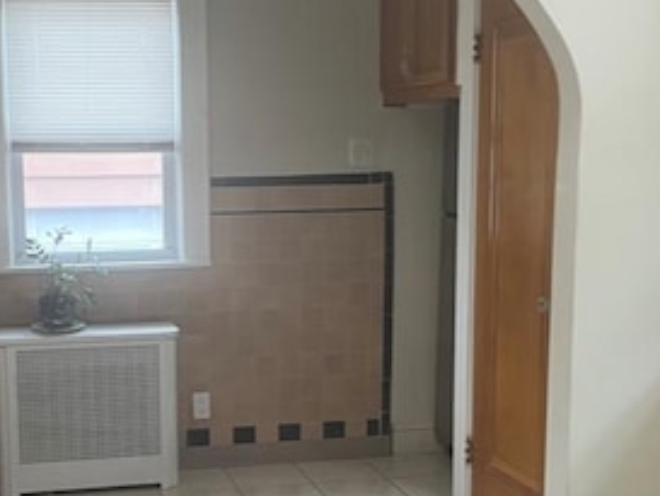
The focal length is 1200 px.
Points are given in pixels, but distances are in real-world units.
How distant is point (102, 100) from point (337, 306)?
4.50 feet

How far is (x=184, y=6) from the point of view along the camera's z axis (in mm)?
5081

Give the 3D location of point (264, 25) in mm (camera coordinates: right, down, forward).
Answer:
(-286, -949, 5214)

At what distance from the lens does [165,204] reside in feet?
17.1

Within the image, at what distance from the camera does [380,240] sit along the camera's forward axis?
5418 millimetres

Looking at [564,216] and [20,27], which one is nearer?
[564,216]

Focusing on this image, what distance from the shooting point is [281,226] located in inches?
208

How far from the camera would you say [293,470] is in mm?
5232

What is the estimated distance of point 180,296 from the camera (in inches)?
204

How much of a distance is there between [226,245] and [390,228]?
2.47 ft

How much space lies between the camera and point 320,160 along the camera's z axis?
5325 mm

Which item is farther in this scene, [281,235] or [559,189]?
[281,235]

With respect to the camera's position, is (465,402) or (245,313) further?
(245,313)

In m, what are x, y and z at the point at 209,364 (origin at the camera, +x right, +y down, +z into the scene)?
(-0.53, 0.51, 5.24)

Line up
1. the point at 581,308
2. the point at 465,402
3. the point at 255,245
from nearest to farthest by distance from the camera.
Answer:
the point at 581,308
the point at 465,402
the point at 255,245

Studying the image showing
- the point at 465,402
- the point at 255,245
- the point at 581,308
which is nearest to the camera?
the point at 581,308

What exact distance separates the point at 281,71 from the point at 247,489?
181cm

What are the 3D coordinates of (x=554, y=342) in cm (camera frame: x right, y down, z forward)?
(68, 29, 371)

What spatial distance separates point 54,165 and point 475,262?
186cm

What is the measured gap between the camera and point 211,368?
17.2 ft

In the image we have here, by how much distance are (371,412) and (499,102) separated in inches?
73.3

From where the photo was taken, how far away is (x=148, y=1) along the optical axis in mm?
5052

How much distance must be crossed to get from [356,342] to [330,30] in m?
1.38
